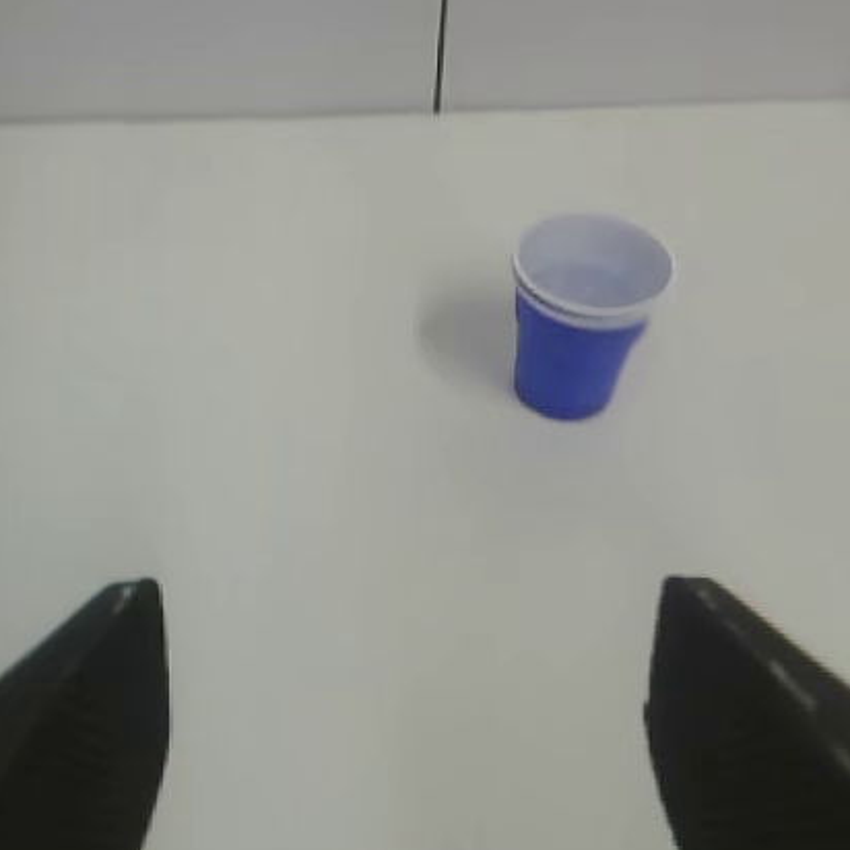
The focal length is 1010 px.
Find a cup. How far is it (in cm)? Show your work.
Location: (591, 273)
Endpoints: (524, 402), (617, 218)
Span in the image = sqrt((617 - 524)^2 + (402 - 218)^2) = 206 px
Real span ≈ 9.4 cm
Depth = focal length * real span / span in the image = 1010 * 9.4 / 206 = 46.1 cm
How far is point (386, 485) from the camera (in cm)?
45.1
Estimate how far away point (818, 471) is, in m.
0.46
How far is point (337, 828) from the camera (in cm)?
35.5
